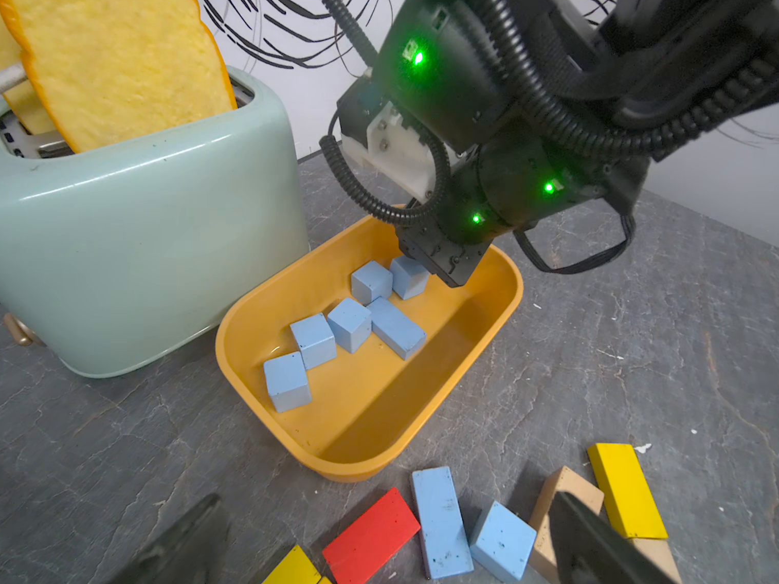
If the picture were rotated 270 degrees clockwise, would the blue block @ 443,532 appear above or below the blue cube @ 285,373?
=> above
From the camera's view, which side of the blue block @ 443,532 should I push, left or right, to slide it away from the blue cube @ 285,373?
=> left
